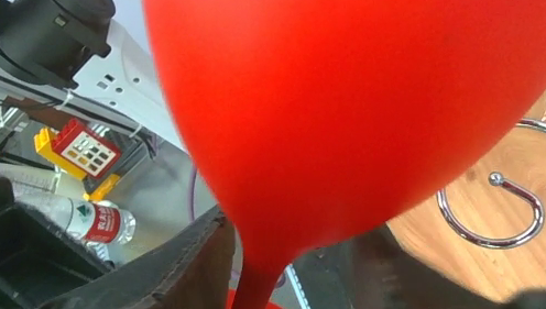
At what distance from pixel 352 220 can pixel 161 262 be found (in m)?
0.039

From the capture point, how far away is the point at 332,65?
73 mm

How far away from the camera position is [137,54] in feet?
1.456

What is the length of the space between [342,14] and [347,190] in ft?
0.110

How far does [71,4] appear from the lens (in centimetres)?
38.2

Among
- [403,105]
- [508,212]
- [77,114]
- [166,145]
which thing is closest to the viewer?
[403,105]

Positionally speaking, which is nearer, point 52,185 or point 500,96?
point 500,96

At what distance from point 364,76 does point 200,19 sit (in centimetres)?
2.8

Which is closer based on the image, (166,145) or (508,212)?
(508,212)

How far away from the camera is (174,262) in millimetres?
96

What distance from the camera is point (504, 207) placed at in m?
0.489

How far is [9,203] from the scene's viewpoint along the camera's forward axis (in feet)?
0.528

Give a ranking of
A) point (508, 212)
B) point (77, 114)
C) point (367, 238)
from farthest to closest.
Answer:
1. point (77, 114)
2. point (508, 212)
3. point (367, 238)

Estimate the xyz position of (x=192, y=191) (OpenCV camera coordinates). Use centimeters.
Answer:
(-13.3, 6.2, 80.0)

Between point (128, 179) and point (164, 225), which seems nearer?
point (164, 225)

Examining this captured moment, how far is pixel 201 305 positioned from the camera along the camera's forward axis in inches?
4.15

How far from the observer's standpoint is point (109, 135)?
0.883 m

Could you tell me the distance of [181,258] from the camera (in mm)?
98

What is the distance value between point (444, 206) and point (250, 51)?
50.0cm

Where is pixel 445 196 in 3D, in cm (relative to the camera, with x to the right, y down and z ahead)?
(19.9, 4.8, 53.2)

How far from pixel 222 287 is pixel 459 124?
0.077 m

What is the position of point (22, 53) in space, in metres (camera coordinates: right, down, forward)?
(-0.203, -0.082, 0.397)

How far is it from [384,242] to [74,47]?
1.228ft
